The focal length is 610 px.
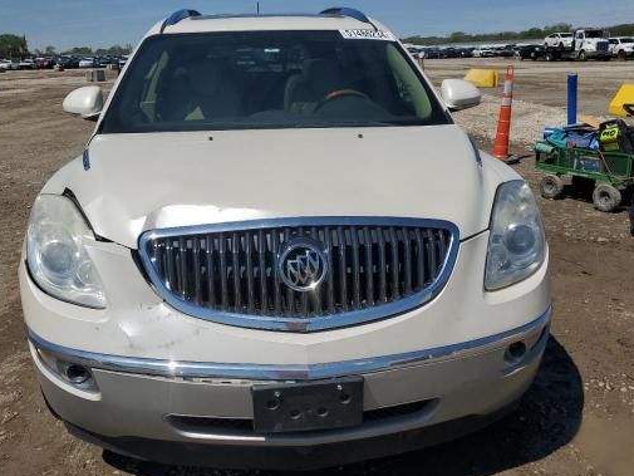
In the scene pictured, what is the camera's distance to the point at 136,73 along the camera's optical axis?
3231 mm

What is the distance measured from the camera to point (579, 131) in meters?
6.61

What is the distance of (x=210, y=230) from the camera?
1.95 m

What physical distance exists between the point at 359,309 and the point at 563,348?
1.92 meters

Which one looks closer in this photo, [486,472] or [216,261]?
[216,261]

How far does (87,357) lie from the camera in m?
1.93

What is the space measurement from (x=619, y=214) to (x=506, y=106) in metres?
2.36

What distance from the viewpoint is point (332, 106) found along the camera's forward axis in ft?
10.4

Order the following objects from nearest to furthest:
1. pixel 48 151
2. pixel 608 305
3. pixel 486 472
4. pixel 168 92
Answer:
1. pixel 486 472
2. pixel 168 92
3. pixel 608 305
4. pixel 48 151

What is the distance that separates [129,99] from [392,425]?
208cm

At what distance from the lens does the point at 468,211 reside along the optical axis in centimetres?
216

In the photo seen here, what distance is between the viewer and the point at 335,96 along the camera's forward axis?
10.7 feet

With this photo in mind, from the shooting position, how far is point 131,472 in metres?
2.43

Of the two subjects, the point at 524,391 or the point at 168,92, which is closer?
the point at 524,391

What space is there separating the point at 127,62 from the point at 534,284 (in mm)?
2392

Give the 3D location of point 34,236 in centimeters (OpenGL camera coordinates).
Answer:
(-103, 0, -218)

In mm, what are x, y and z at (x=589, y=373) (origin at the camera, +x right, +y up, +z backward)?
(1369, -681, -3184)

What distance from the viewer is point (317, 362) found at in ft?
6.20

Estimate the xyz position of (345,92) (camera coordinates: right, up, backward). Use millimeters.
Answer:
(154, 784, -3286)

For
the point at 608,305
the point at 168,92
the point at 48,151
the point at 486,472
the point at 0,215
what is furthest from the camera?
the point at 48,151

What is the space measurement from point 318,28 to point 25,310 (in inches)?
91.2

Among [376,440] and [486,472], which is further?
[486,472]

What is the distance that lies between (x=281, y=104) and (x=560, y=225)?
3.58 meters
